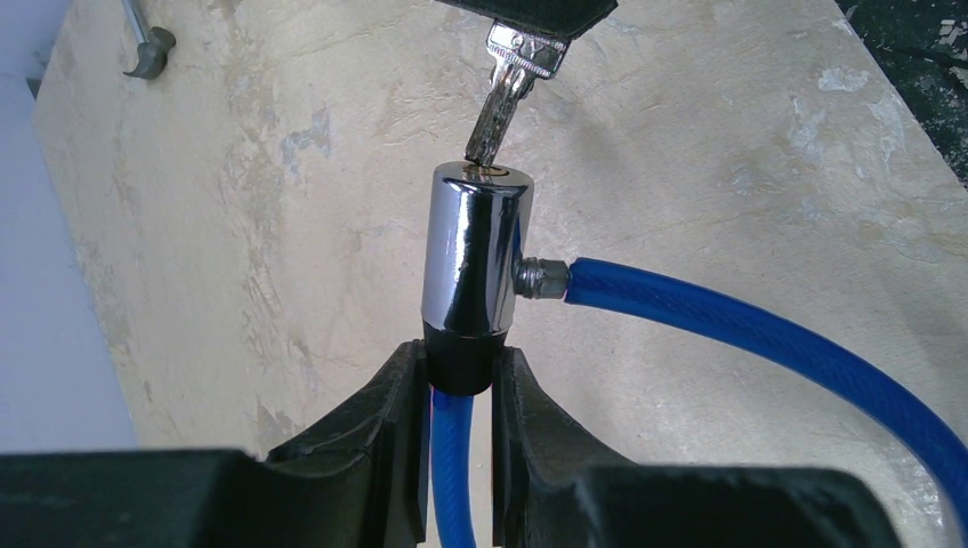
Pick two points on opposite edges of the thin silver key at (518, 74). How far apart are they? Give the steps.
True size ≈ 2.8 cm
Opposite edges: (497, 152), (530, 33)
Apparent size = √((530 − 497)² + (152 − 33)²) = 123 px
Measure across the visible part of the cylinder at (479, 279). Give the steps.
True size ≈ 2.2 cm
Opposite edges: (425, 274), (513, 283)
Apparent size = √((513 − 425)² + (283 − 274)²) = 88 px
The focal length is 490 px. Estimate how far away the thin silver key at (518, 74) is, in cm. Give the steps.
Distance = focal length × true size ÷ apparent size = 490 × 2.8 ÷ 123 = 11.2 cm
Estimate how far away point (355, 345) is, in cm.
32.4
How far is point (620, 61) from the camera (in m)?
0.210
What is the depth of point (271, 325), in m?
0.375
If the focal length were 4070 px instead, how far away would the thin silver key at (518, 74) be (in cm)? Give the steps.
Distance = focal length × true size ÷ apparent size = 4070 × 2.8 ÷ 123 = 92.7 cm
